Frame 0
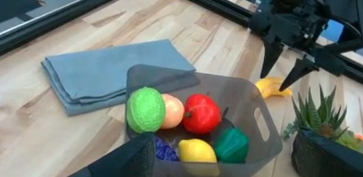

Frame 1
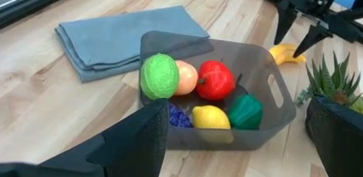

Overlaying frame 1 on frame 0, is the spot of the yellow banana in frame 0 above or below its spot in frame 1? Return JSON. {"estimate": "below"}
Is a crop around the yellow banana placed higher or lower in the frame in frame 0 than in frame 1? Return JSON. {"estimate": "lower"}
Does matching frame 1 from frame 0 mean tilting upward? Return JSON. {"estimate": "no"}
